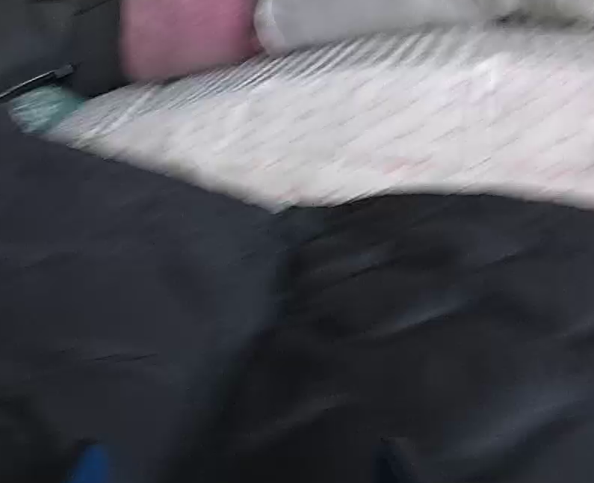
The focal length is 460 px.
point [548, 88] depth value = 413 mm.
depth of point [286, 158] = 490 mm.
depth reading for point [183, 79] = 912 mm.
real distance point [326, 13] to point [183, 79] = 353 mm.
point [285, 164]–point [122, 63] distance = 786 mm.
